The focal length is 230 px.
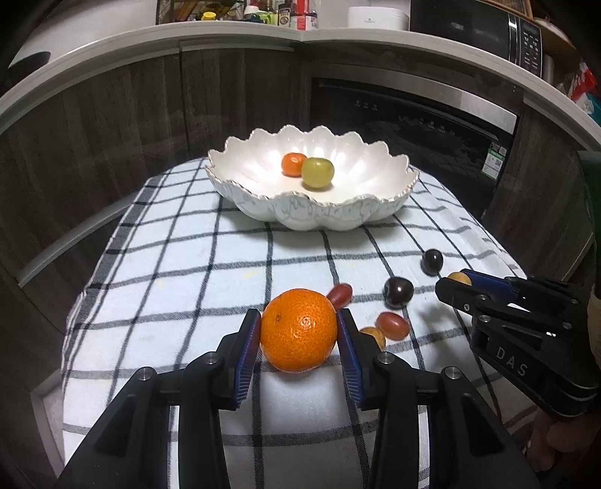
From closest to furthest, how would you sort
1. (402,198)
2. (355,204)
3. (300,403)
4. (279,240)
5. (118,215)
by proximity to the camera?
(300,403) < (355,204) < (402,198) < (279,240) < (118,215)

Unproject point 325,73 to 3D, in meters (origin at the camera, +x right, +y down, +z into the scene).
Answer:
(0.084, -0.539, 0.527)

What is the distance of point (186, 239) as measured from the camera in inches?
9.69

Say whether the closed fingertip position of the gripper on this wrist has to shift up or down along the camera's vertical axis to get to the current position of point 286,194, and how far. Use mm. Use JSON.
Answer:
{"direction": "up", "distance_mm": 86}

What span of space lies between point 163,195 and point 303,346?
0.34 meters

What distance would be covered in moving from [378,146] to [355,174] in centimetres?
6.4

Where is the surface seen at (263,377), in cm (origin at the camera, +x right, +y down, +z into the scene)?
(-2.3, 8.4, 14.3)

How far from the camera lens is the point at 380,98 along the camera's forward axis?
1.551ft

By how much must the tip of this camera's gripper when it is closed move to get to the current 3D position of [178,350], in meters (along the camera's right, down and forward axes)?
(-0.092, 0.039, 0.020)

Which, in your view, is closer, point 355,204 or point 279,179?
point 355,204

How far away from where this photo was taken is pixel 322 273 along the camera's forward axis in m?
0.22

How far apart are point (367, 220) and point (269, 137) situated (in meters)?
0.25

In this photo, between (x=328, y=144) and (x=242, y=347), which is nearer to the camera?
(x=242, y=347)

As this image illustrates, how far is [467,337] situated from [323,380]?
0.14 m

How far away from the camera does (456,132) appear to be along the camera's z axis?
387mm

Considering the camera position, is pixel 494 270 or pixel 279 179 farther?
pixel 279 179

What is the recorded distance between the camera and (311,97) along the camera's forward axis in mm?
609

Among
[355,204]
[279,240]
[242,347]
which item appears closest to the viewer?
[242,347]

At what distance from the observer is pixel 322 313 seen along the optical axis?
11.0 cm

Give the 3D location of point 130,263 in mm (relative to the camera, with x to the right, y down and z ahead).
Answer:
(-191, 9, 213)

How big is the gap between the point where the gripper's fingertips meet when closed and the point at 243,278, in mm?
97

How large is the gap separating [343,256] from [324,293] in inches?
2.13

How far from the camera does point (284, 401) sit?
13.0 centimetres

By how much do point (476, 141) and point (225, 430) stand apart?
2.088 ft

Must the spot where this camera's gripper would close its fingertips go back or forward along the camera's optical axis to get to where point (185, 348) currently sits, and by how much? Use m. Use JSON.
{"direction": "forward", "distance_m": 0.022}

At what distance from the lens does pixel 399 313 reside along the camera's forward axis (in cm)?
18.6

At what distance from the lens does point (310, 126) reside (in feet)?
2.24
